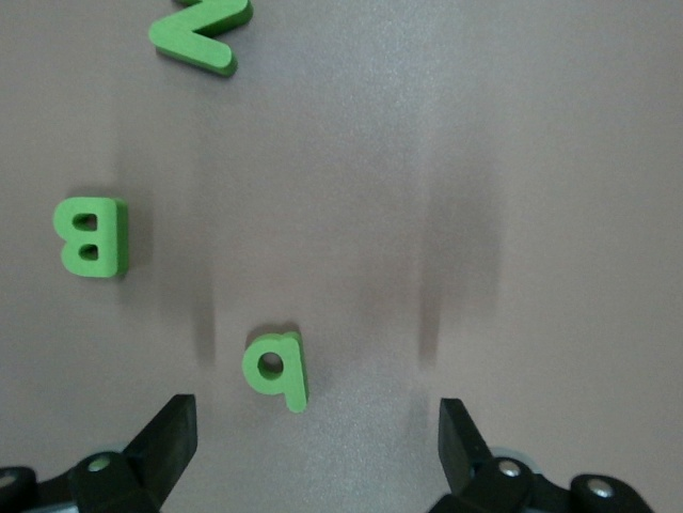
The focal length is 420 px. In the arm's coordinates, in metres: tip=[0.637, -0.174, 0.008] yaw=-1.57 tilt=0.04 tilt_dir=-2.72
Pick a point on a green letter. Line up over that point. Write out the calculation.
Green letter: at (278, 367)
Where the gripper would land: (320, 400)
Gap right in the image ≈ -0.017 m
Gap up in the image ≈ 0.016 m
Image right, in the arm's axes = (cos(yaw), sin(yaw)) = (cos(-1.57), sin(-1.57)) = (0.001, -1.000)
Image up, in the arm's axes = (-sin(yaw), cos(yaw)) = (1.000, 0.001)
Move = gap right · image right + gap up · image up = -0.017 · (0.001, -1.000) + 0.016 · (1.000, 0.001) = (0.016, 0.017) m
New position = tip + move = (0.637, -0.174) + (0.016, 0.017) = (0.653, -0.157) m
Distance to move = √(0.016² + 0.017²) = 0.023 m
Lined up before moving (within 0.02 m)? 0.023 ≥ 0.02, so no
